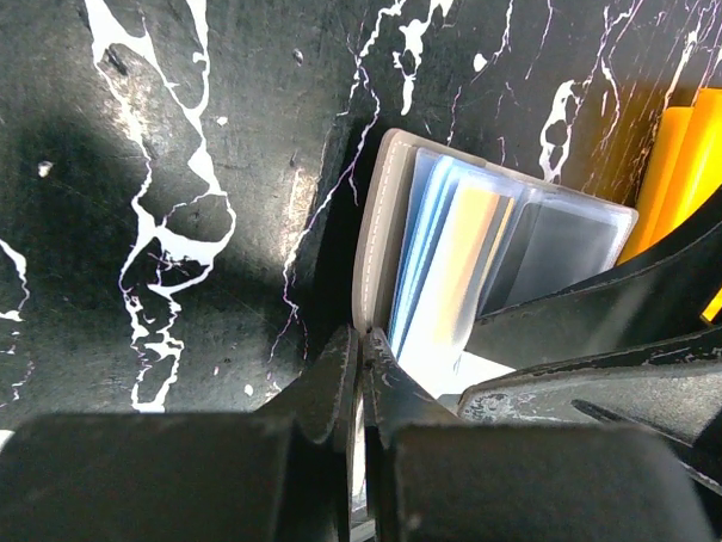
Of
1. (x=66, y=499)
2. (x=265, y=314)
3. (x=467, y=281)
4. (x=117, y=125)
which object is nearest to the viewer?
(x=66, y=499)

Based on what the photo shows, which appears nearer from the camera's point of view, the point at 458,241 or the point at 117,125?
the point at 117,125

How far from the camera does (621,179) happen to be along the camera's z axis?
250 mm

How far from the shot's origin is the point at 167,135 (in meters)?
0.107

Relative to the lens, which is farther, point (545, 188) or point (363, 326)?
point (545, 188)

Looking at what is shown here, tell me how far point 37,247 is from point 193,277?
36 millimetres

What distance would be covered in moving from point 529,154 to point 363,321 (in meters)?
0.108

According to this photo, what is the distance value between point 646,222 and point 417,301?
18.1 centimetres

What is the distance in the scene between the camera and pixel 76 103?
95 mm

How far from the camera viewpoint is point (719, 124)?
0.697ft

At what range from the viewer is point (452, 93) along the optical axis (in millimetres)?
155

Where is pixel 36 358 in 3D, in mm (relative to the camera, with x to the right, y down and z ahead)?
(-76, 21, 108)

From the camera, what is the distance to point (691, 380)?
0.122m

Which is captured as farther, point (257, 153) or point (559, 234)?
point (559, 234)

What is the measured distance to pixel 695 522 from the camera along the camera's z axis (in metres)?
0.029

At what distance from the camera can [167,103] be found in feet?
0.344

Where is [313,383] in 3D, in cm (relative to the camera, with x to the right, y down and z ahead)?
(-1.0, 2.3, 9.4)

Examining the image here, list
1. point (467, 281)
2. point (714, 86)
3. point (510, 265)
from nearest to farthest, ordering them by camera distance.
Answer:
point (467, 281)
point (510, 265)
point (714, 86)

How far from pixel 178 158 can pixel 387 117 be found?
6.4 cm

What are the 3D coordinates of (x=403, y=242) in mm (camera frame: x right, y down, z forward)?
(13, -9, 144)

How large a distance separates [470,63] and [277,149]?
0.248ft

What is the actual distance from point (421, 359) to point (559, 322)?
0.059 metres

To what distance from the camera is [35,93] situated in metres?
0.090
